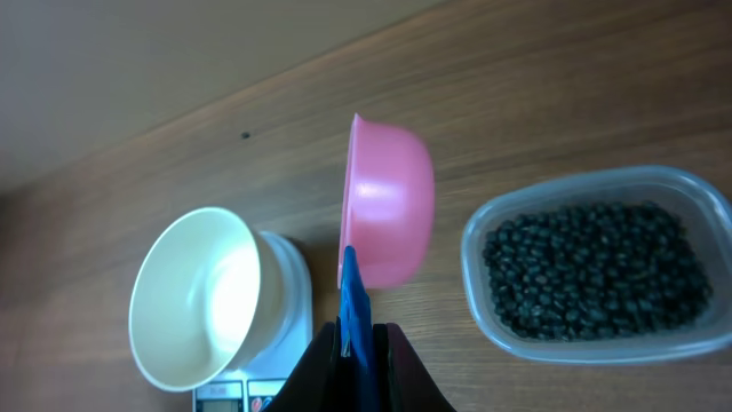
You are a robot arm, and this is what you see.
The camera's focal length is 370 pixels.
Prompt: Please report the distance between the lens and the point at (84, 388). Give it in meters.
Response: 0.519 m

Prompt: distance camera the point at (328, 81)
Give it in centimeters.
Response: 49.9 cm

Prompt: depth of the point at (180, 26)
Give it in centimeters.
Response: 46.8 cm

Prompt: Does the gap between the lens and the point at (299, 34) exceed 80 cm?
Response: Nope

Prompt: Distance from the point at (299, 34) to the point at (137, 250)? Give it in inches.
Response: 15.7 in

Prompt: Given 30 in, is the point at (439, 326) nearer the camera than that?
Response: Yep

